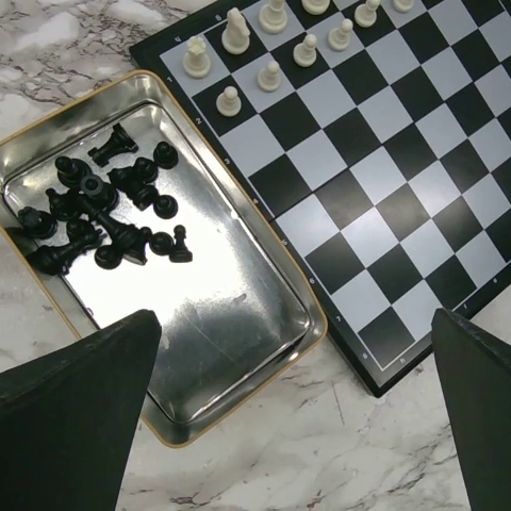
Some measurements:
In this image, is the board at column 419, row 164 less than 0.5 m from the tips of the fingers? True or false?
True.
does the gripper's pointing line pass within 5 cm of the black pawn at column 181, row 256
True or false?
False.
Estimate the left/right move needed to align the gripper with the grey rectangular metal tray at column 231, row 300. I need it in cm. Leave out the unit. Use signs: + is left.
4.9
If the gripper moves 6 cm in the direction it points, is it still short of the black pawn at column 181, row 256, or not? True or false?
True.
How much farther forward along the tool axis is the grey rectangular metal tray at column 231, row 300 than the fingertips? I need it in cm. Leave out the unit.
9.7
